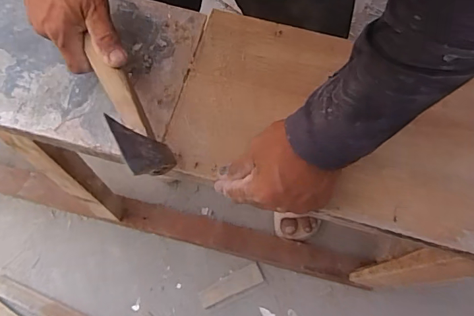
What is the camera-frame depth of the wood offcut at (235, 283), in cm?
99.3
